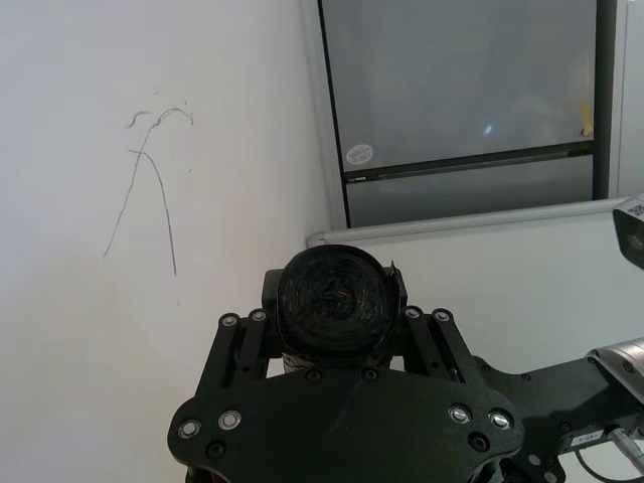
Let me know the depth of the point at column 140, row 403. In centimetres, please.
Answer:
31.0 centimetres.
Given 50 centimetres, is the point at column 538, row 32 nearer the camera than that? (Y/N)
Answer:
N.
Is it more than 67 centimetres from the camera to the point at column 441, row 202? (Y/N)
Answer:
Y.
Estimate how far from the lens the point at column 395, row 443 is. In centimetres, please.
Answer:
9.2 centimetres.
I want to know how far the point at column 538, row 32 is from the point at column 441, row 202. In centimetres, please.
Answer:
51.6 centimetres.
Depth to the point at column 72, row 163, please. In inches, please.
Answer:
9.2 inches.
